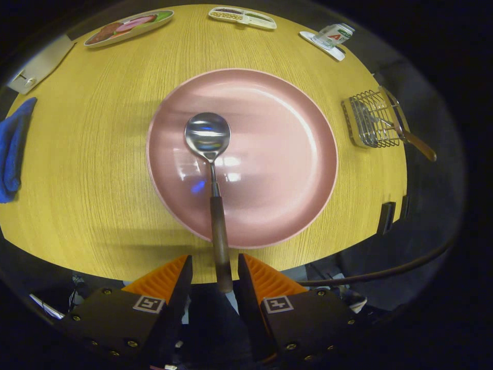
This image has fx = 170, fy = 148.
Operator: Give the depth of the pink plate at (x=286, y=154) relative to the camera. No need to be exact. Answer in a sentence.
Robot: The z-distance from the camera to the pink plate at (x=286, y=154) is 7 inches.
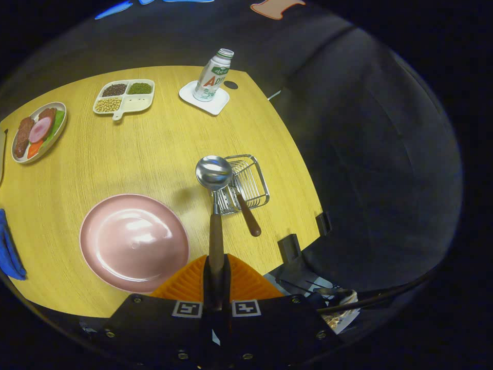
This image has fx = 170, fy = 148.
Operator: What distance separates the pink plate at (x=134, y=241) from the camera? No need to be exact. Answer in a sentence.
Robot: The scene depth at the pink plate at (x=134, y=241) is 9 inches.
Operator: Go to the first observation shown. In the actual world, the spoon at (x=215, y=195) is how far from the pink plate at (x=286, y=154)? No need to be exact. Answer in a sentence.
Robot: The segment joining the spoon at (x=215, y=195) and the pink plate at (x=286, y=154) has a length of 4 inches.
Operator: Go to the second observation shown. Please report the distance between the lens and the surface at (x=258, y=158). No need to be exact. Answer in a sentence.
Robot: The camera's distance to the surface at (x=258, y=158) comes out to 18 inches.
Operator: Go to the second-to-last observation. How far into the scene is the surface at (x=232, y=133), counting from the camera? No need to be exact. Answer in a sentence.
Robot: Along the camera's viewing axis, the surface at (x=232, y=133) is 6 inches out.
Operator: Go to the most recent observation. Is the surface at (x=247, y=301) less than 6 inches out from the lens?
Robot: Yes.
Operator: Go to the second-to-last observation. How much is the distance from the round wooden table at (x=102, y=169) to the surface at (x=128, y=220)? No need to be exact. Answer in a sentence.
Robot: The 3D distance between the round wooden table at (x=102, y=169) and the surface at (x=128, y=220) comes to 3 inches.
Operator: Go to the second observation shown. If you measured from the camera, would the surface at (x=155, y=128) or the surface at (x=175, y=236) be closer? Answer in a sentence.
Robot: Of the surface at (x=155, y=128) and the surface at (x=175, y=236), the one in front from the camera's view is the surface at (x=175, y=236).
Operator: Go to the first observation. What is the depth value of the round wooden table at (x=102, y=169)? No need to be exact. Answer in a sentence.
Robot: The z-distance from the camera to the round wooden table at (x=102, y=169) is 5 inches.
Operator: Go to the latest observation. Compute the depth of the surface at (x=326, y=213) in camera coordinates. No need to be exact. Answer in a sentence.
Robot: The camera sees the surface at (x=326, y=213) at a depth of 20 inches.
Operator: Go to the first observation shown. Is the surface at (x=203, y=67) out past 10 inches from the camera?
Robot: No.
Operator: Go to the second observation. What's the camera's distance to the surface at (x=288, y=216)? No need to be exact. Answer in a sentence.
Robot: In camera coordinates, the surface at (x=288, y=216) has a depth of 17 inches.
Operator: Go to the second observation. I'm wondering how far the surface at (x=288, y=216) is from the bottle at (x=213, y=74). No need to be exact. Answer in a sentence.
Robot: The distance of the bottle at (x=213, y=74) from the surface at (x=288, y=216) is about 18 inches.
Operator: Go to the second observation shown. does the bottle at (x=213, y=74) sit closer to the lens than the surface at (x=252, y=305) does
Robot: No.
